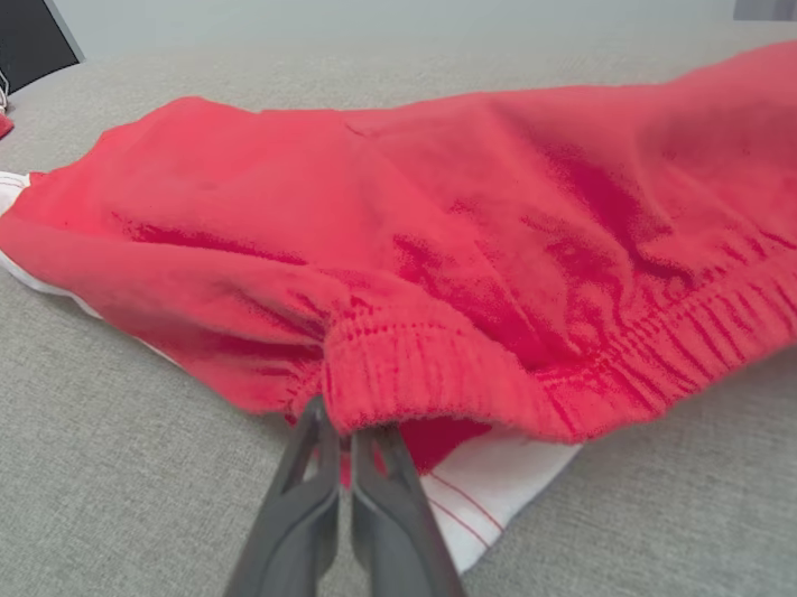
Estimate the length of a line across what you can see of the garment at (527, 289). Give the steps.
True size ≈ 9.9 cm
Opposite edges: (509, 92), (546, 483)
Size in the image = √((546 - 509)² + (483 - 92)²) = 393 px
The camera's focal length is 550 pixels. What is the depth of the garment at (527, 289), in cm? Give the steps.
Depth = focal length · true size / size in the image = 550 · 9.9 / 393 = 13.9 cm
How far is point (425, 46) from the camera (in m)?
0.331
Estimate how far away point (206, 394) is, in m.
0.183
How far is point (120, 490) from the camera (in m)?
0.172
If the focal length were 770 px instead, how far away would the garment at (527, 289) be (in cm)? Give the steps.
Depth = focal length · true size / size in the image = 770 · 9.9 / 393 = 19.4 cm
